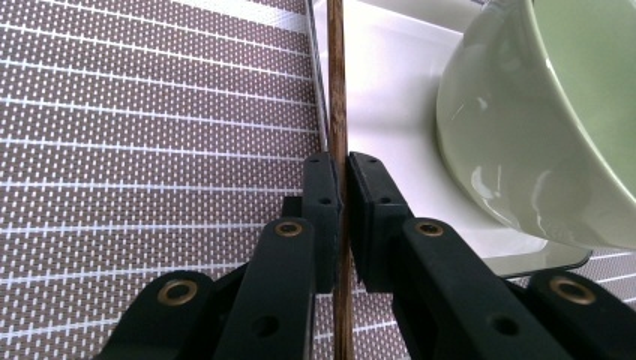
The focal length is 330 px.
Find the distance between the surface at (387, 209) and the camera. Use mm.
It's about 80mm away.

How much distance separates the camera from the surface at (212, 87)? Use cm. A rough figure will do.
12cm.

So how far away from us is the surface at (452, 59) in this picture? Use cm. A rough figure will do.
It's 12cm away.

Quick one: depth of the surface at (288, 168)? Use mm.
About 123mm from the camera.

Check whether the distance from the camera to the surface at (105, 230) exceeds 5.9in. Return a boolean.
False

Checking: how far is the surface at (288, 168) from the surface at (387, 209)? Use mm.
Straight line: 52mm.

